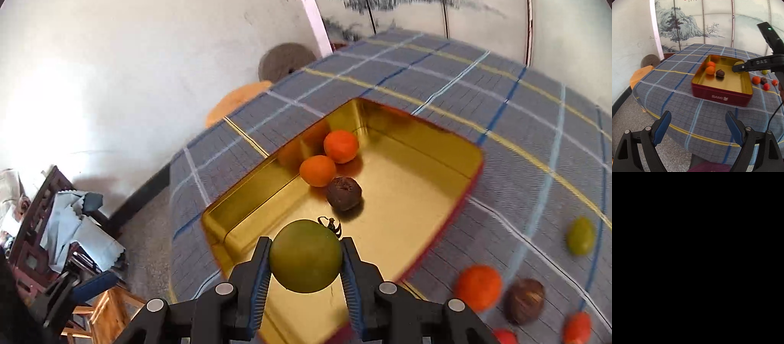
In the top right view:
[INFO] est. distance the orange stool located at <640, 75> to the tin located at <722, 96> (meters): 0.85
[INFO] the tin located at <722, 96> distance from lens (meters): 0.21
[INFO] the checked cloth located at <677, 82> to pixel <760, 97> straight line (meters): 0.32
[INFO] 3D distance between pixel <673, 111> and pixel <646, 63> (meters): 1.54
